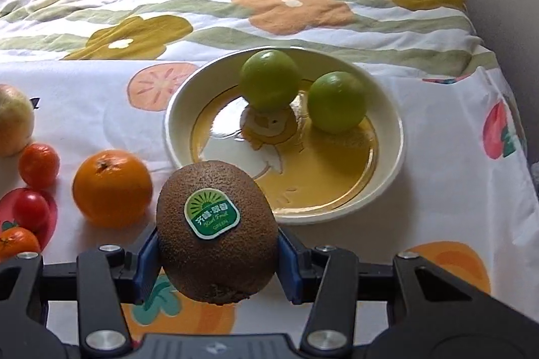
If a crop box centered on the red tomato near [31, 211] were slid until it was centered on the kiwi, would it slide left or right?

Right

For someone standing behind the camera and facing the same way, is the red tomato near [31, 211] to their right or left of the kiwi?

Left

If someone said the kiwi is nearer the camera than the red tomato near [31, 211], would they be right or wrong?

Right

